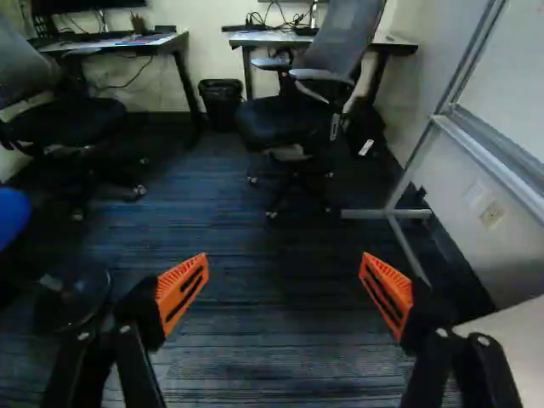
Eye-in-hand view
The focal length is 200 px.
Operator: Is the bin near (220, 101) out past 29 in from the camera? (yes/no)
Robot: yes
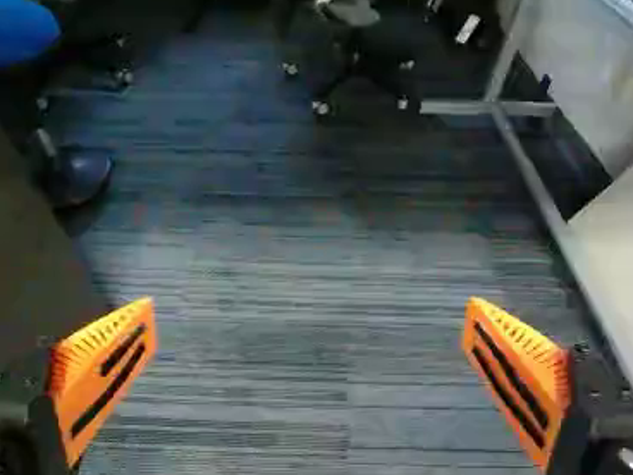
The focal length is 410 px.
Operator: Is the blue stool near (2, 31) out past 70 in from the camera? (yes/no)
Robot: no
